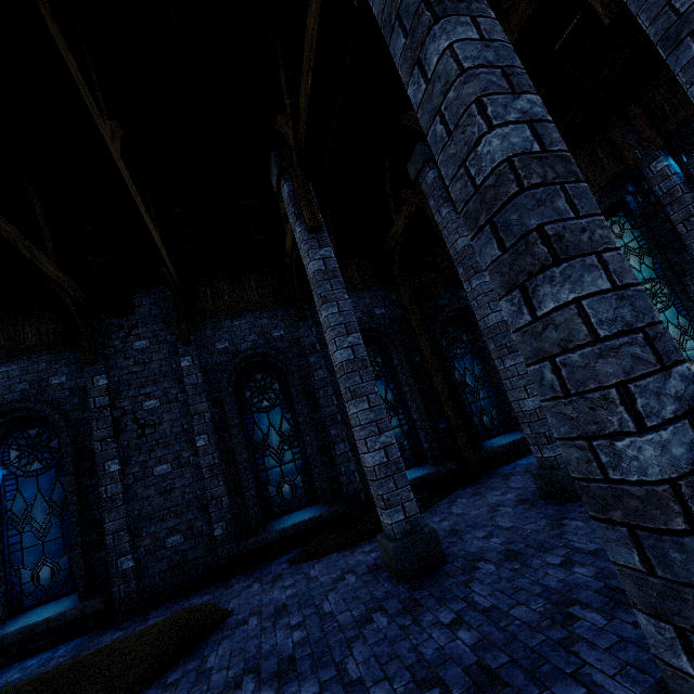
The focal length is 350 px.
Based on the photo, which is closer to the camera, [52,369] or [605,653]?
[605,653]

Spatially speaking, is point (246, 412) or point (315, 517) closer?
point (315, 517)

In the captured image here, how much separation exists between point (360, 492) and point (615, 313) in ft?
25.6

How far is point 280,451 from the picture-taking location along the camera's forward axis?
8750mm

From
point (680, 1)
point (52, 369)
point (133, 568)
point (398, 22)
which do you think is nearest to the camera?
point (398, 22)

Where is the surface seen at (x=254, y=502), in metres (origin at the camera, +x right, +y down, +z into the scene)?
(-2.10, 3.53, 7.87)

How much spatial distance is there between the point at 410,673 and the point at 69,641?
7297 mm

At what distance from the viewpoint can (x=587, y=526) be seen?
4.64 meters

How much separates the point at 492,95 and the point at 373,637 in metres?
4.84

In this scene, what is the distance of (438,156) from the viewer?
2.25 meters

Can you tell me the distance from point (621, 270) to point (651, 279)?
30.3 ft

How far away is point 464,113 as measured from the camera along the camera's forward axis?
1.95 meters

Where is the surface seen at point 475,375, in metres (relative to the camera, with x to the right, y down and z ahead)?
(3.94, 0.88, 10.63)

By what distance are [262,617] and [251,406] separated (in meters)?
4.76

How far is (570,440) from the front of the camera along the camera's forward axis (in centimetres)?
175

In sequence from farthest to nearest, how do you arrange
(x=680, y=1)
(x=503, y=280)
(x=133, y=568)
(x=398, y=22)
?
1. (x=133, y=568)
2. (x=680, y=1)
3. (x=398, y=22)
4. (x=503, y=280)

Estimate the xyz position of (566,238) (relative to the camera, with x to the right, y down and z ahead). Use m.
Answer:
(1.06, -0.53, 1.68)

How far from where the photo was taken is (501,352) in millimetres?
6383

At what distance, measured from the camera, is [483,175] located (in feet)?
6.29

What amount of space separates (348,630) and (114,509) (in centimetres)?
589

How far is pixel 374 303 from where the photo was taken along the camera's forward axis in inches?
400

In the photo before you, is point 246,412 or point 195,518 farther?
point 246,412

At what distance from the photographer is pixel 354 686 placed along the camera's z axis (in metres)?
3.07
